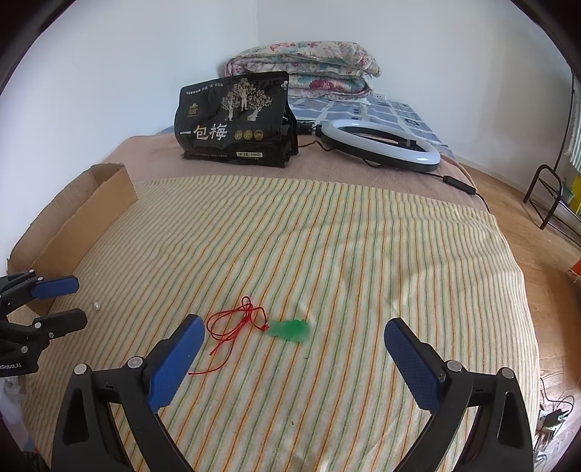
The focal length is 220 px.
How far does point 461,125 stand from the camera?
3.337 ft

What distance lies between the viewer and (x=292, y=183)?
28.7 centimetres

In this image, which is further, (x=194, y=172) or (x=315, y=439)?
(x=194, y=172)

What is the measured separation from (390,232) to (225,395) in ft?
0.69

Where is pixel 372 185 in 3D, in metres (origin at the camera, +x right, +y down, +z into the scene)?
(0.114, -0.094, 0.291)

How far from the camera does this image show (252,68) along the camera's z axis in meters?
0.81

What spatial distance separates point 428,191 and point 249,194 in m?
0.26

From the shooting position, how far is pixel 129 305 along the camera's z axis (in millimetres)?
166

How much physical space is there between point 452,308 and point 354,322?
97 mm

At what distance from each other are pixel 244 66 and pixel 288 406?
125.0 centimetres

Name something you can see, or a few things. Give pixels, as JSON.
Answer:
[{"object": "white ring light", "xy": [381, 145]}, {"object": "tangled red cord", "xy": [247, 313]}]

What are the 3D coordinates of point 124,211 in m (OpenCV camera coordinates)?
(-0.257, -0.063, 0.271)

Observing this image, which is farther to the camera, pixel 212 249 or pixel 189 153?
pixel 189 153

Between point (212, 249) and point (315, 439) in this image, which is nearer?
point (315, 439)

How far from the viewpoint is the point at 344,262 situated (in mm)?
196

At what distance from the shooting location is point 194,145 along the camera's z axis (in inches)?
14.01

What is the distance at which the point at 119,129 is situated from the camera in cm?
49.7

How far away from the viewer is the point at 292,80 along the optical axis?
83.8 cm
